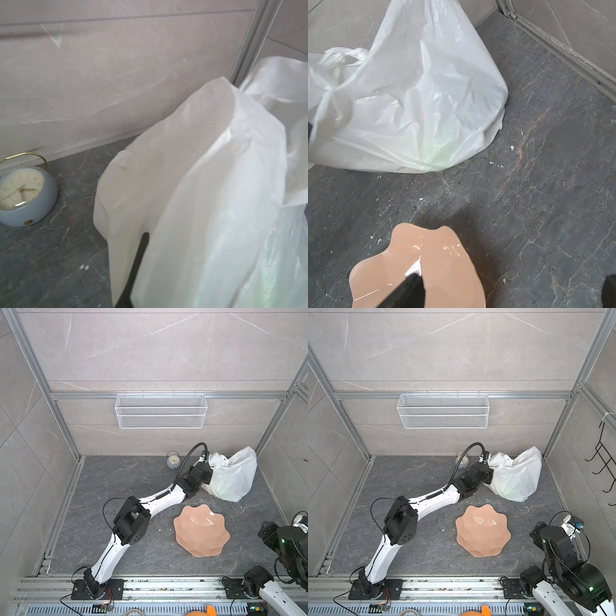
Prompt: Is the fake fruits @ x=430, y=156 nearer to the point the photo was taken from than pixel x=488, y=257? (Y/N)
Response: N

Prompt: Which of pixel x=346, y=2 and pixel x=426, y=303 is at the greater distance from the camera?
Response: pixel x=346, y=2

Prompt: Pixel x=418, y=220: more than 1100 mm from the lens or not? (Y/N)
Response: N

Prompt: Next, the distance between the fake fruits @ x=430, y=156 and pixel x=387, y=255. Report lengths in mm. A rough figure will do.
Response: 160 mm

Prompt: Pixel x=519, y=212 is how far from the camera? Report lengths in mm. A rough figure will do.
Response: 350 mm

Prompt: Would pixel x=387, y=255 be more than 170 mm from the camera in this shot? (Y/N)
Response: Y

